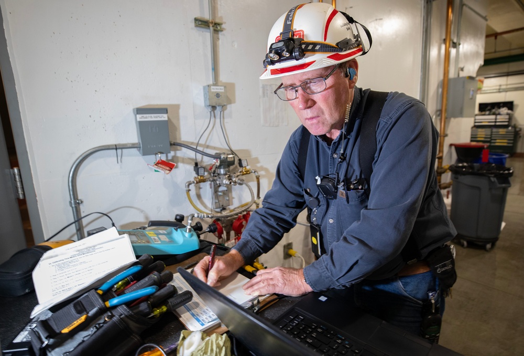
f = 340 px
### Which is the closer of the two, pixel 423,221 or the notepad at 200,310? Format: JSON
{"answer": "notepad at 200,310"}

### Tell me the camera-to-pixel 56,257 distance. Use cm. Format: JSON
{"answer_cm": 90.0}

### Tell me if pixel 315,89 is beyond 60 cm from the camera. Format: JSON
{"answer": true}

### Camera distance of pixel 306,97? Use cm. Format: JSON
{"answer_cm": 93.4}

